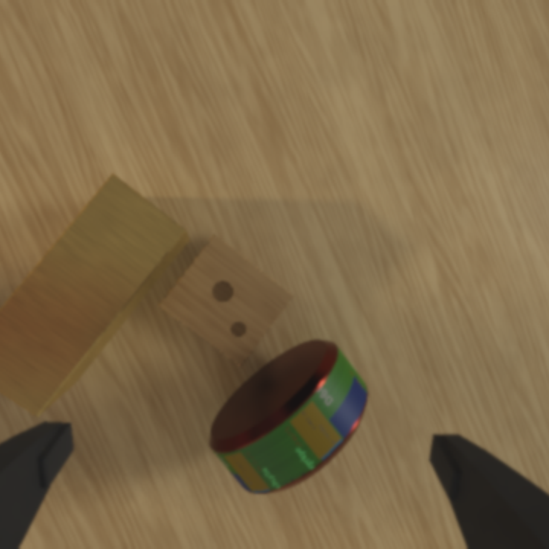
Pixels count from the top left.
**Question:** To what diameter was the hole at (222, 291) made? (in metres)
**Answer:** 0.013 metres

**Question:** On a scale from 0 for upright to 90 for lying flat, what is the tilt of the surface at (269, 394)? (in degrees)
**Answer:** 0°

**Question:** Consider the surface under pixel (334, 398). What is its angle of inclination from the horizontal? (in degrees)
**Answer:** 31°

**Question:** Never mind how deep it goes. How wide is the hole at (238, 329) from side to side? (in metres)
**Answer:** 0.009 metres

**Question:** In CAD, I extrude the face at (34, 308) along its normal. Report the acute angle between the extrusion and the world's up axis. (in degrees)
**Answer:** 0°

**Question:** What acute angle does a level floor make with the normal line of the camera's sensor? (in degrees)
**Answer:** 81°

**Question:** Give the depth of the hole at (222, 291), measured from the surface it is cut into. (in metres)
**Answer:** 0.006 metres

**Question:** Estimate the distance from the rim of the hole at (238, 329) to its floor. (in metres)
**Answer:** 0.004 metres

